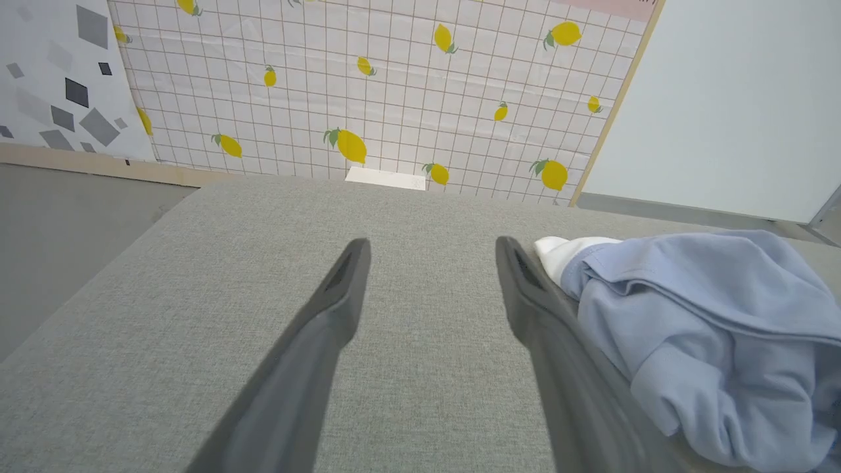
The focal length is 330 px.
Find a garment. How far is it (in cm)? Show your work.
Pixel: (711, 313)
Edge pixels: (688, 234), (688, 441)
Size in pixels = 441 - 234 = 207 px
Real size ≈ 12.9 cm
Depth = focal length × real size / size in pixels = 330 × 12.9 / 207 = 20.6 cm
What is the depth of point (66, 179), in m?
0.89
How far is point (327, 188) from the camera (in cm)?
38.4
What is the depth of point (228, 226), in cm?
30.9
